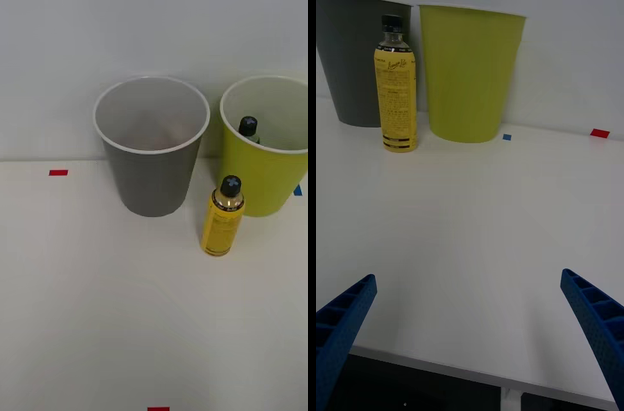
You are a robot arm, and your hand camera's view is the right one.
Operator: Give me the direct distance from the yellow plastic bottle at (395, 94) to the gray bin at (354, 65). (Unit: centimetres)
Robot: Estimated: 14.8 cm.
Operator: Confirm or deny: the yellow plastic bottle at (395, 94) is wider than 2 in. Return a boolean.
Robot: True
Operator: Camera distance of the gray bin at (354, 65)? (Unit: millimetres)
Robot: About 473 mm.
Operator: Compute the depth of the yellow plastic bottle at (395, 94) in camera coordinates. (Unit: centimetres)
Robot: Somewhere near 40.4 cm.
